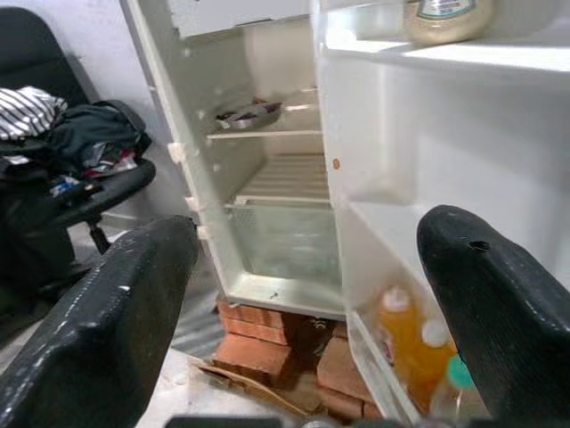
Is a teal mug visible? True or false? False.
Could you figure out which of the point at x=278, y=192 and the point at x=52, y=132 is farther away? The point at x=52, y=132 is deeper.
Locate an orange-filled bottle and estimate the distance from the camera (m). x=404, y=343, 0.511 meters
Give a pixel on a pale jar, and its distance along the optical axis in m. x=444, y=19, 0.234 meters
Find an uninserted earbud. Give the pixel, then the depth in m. The camera can't see the uninserted earbud from here.
